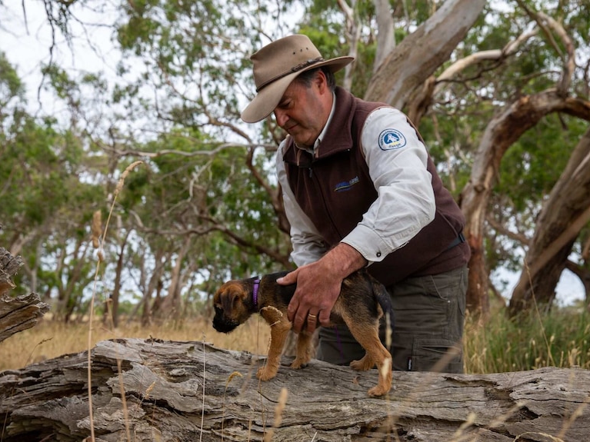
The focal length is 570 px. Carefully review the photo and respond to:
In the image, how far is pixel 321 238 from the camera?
13.0ft

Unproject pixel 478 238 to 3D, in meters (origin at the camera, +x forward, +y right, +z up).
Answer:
(9.12, 2.92, -0.28)

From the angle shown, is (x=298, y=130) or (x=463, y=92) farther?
(x=463, y=92)

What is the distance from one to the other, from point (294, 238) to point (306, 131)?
2.90 ft

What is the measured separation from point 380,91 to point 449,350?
14.1 ft

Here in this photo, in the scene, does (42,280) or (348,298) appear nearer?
(348,298)

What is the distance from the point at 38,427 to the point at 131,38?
12549 millimetres

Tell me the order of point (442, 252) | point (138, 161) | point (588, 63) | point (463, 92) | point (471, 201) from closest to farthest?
1. point (138, 161)
2. point (442, 252)
3. point (471, 201)
4. point (588, 63)
5. point (463, 92)

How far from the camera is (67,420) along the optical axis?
116 inches

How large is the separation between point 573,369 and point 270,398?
152 centimetres

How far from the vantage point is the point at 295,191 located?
3.83 m

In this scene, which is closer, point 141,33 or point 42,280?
point 141,33

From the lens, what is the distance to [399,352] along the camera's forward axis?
3.67 m

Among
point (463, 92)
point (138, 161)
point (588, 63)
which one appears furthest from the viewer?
point (463, 92)

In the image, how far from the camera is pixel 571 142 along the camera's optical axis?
17607mm

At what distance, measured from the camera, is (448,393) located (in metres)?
2.90

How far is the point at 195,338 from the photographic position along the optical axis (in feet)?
32.3

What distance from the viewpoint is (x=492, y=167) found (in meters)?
9.56

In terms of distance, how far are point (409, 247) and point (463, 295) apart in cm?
59

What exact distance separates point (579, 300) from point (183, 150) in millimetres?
10429

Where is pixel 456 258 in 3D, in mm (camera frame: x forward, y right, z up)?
(3638, 1028, -240)

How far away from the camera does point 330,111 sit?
11.5ft

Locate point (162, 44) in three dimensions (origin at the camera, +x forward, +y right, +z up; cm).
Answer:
(1467, -342, 457)
